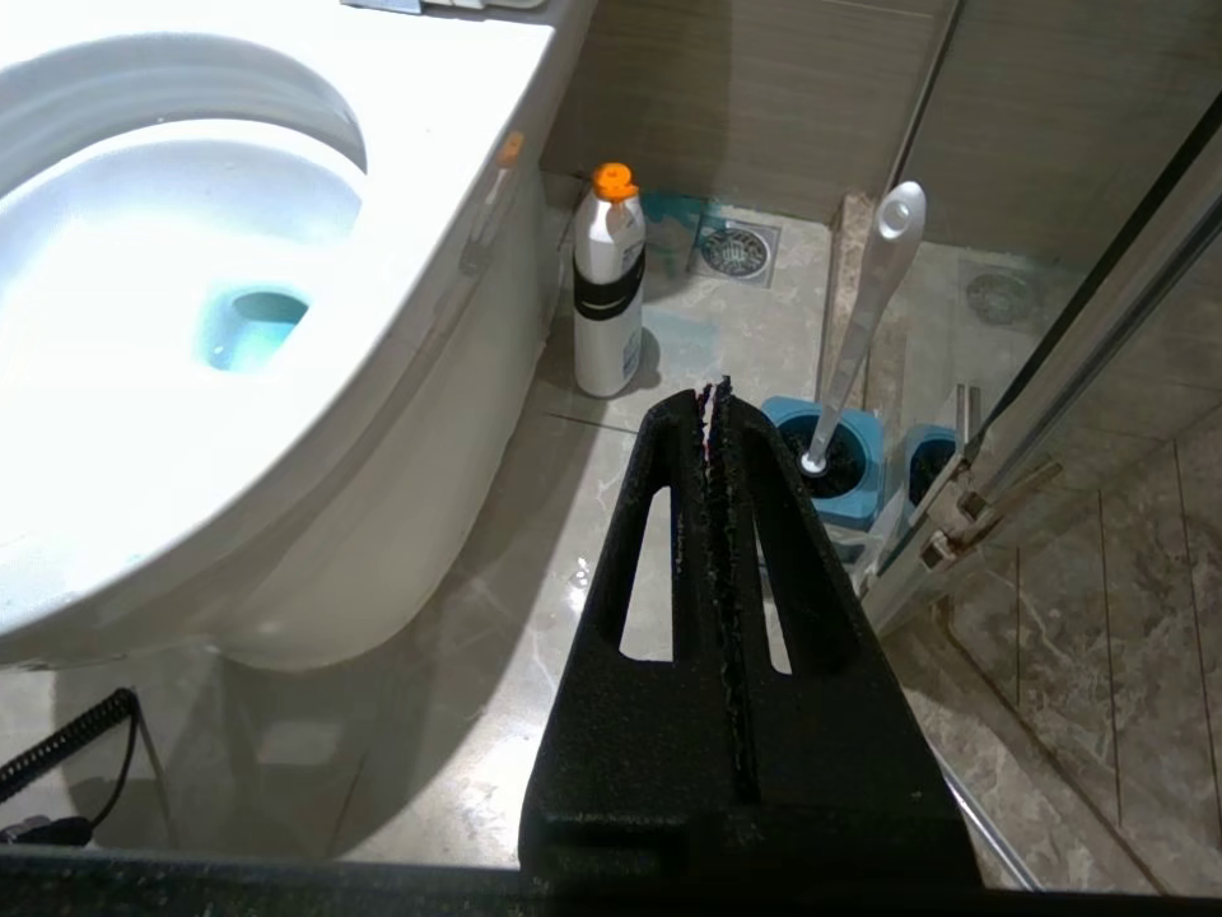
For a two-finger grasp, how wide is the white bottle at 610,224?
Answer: 6.0 centimeters
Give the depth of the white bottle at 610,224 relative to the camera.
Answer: 68.2 centimeters
